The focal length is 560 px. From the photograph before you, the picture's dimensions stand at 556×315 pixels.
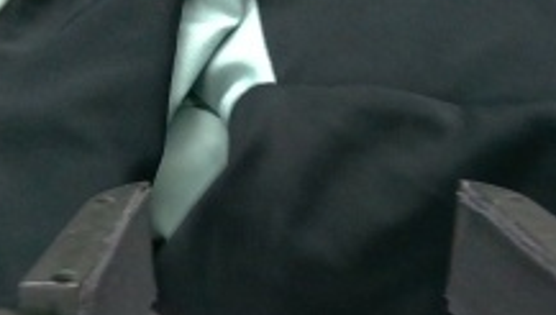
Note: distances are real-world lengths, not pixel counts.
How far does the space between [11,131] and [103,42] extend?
0.035 meters

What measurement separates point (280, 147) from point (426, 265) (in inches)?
1.52

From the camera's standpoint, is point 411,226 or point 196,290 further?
point 196,290

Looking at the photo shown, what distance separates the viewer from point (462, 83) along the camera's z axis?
11.6 centimetres

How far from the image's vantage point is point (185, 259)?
0.432 feet

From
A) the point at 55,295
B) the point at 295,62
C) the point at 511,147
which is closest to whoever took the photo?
the point at 55,295

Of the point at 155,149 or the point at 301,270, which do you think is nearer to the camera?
the point at 301,270

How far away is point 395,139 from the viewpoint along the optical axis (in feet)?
0.366

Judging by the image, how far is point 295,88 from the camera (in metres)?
0.123

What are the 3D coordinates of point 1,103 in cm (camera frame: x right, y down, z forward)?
(-7.7, -1.5, 15.3)

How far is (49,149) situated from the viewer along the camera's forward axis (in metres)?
0.144

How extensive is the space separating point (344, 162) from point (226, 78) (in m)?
0.046

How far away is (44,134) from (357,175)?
0.085 meters

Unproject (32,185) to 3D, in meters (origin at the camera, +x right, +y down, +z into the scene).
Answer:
(-0.064, 0.007, 0.142)

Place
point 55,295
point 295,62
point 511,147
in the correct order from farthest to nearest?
point 295,62 > point 511,147 > point 55,295

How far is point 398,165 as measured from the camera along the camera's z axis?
0.357 ft

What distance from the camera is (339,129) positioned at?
0.375 feet

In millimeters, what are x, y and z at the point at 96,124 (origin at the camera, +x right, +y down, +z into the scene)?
(-48, -9, 144)

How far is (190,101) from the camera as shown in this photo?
159 millimetres

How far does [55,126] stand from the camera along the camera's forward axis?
0.474 feet

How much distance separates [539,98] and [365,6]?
0.049 meters

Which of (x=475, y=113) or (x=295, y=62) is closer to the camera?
(x=475, y=113)
